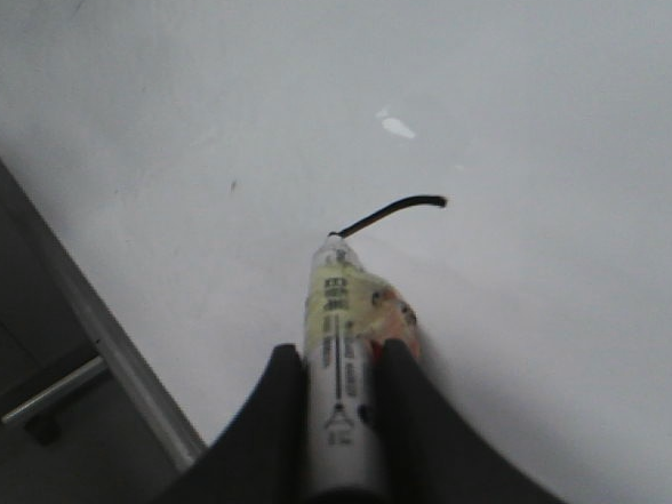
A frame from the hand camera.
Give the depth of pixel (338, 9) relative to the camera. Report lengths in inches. 7.8 in
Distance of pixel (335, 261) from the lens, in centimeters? 14.3 cm
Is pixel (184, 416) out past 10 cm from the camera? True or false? true
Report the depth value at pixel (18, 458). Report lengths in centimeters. 116.9 cm
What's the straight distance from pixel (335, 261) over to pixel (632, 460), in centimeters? 8.7 cm
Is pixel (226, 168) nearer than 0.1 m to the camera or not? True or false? false
